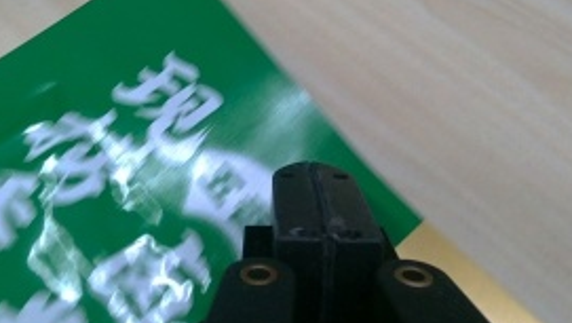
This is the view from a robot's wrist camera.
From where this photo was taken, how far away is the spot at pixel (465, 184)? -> About 126 mm.
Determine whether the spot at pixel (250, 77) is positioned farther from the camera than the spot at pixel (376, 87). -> No.
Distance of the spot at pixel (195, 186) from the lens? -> About 106 mm.
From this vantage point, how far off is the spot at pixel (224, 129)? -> About 111 mm.
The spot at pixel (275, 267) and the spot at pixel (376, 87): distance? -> About 82 mm.
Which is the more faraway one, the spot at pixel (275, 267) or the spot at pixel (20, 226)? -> The spot at pixel (20, 226).
